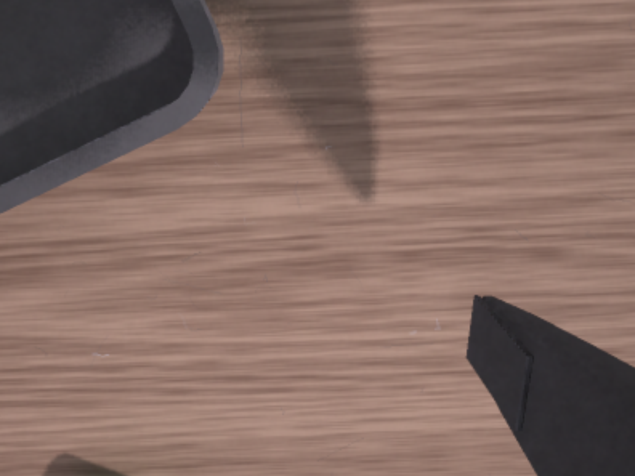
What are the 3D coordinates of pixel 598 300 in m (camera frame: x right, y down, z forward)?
(0.090, 0.020, 0.205)

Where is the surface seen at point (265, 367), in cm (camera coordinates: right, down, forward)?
(-1.8, 4.3, 20.0)

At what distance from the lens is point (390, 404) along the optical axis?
0.209m

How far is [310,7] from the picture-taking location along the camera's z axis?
0.167 m

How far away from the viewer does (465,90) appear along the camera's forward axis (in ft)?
0.589

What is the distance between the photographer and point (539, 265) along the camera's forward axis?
199mm

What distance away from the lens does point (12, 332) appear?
18.7 cm

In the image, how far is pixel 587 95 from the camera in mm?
184

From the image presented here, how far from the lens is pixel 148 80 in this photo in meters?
0.165

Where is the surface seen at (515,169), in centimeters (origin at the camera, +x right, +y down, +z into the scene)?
(5.9, -2.1, 18.8)

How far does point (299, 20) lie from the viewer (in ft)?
0.551

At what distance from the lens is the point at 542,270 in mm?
199
